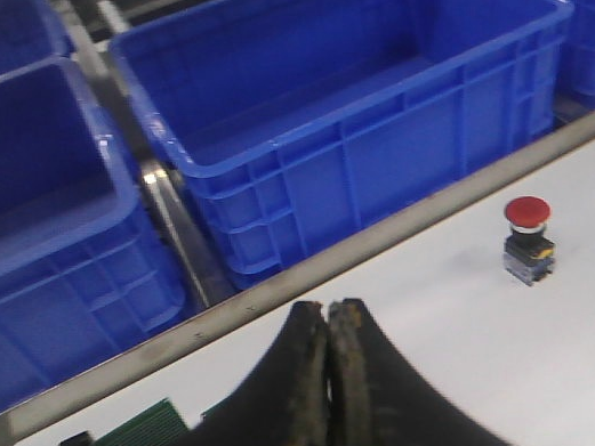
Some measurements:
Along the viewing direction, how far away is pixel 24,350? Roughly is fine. The depth is 19 inches.
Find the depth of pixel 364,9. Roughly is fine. Close to 31 inches.
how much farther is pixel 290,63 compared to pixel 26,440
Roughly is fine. It's 10 inches deeper.
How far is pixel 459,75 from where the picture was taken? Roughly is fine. Its depth is about 21 inches.
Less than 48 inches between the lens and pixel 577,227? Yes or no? Yes
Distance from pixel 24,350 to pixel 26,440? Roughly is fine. That's roughly 4 inches.
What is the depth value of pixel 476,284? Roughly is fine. Roughly 21 inches from the viewpoint.
